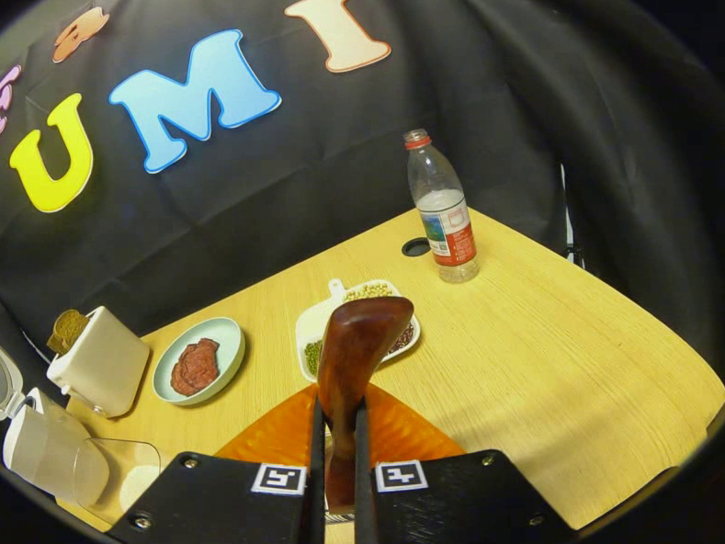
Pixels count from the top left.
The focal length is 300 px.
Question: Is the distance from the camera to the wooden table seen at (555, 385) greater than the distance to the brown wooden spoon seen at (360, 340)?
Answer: yes

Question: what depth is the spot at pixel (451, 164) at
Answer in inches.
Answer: The depth is 25.3 in.

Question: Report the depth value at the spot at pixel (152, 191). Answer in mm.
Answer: It's about 535 mm away.

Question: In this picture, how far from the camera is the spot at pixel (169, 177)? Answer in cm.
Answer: Roughly 53.4 cm from the viewpoint.

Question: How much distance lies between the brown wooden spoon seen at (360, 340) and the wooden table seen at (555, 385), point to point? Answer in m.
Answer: About 0.228 m.

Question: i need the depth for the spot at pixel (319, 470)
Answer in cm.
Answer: Somewhere near 7.5 cm.

